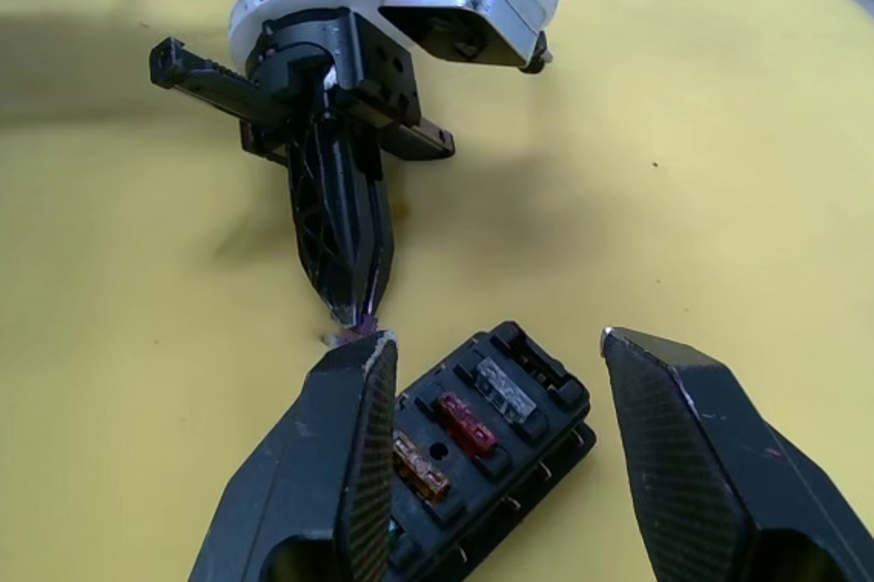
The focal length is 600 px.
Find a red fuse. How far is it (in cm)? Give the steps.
Location: (456, 416)
Edge pixels: (438, 398), (490, 454)
Size in the image = √((490 - 438)² + (454 - 398)²) = 76 px
Real size ≈ 2.2 cm
Distance from the camera = focal length × real size / size in the image = 600 × 2.2 / 76 = 17.4 cm
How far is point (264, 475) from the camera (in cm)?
6.5
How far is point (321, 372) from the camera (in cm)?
7.8
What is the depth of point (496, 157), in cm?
25.6
